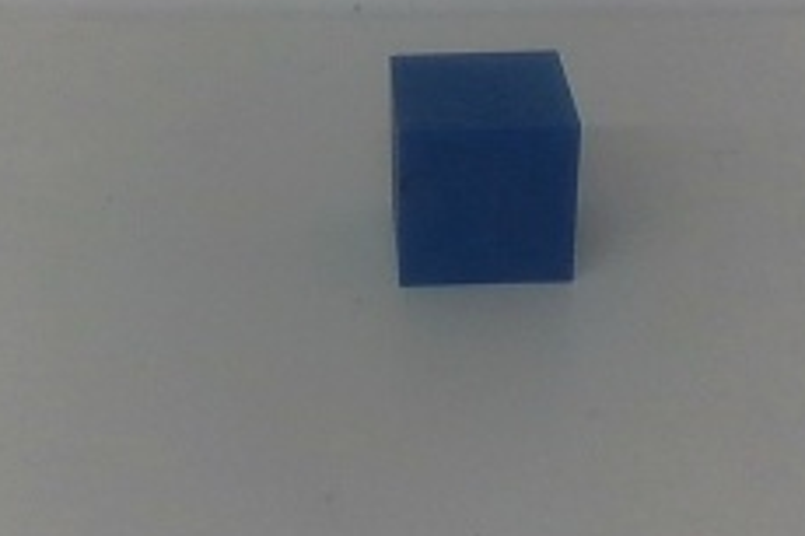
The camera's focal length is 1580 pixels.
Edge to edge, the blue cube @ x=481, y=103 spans 5.0 cm.
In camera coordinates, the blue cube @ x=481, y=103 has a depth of 43.7 cm.
